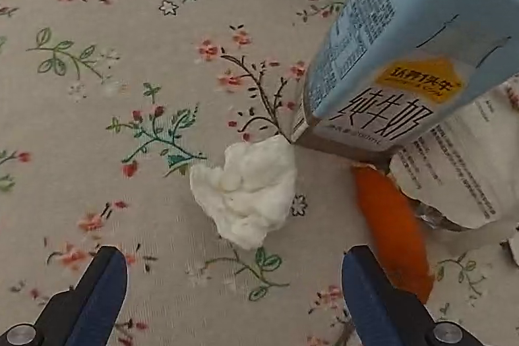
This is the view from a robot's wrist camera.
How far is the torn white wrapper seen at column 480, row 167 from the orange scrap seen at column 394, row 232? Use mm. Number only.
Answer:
49
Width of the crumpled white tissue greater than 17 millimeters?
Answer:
Yes
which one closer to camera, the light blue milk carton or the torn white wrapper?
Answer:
light blue milk carton
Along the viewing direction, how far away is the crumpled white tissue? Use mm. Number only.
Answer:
160
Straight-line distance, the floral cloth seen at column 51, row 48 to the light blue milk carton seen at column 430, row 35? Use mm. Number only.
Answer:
162
